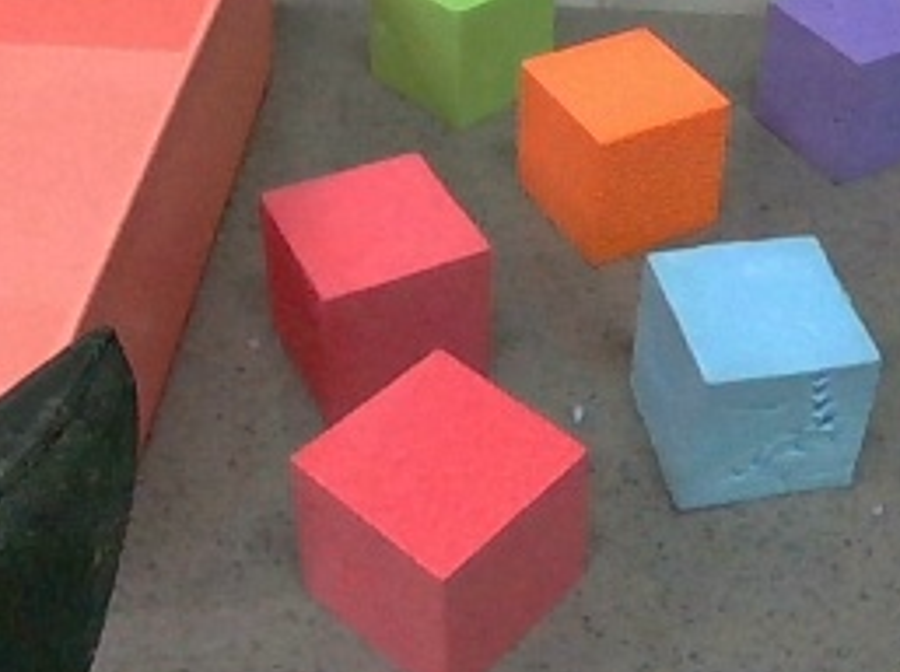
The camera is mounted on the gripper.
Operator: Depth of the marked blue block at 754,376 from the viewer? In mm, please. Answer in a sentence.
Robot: Along the camera's viewing axis, the marked blue block at 754,376 is 421 mm out.
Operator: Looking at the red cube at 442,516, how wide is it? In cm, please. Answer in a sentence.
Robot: The real-world width of the red cube at 442,516 is close to 8.5 cm.
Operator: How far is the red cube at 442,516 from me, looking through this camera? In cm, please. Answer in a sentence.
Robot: The z-distance from the camera to the red cube at 442,516 is 37.1 cm.
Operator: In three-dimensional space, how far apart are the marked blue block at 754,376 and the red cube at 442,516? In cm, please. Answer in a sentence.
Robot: Going straight from the marked blue block at 754,376 to the red cube at 442,516 covers 10.6 cm.
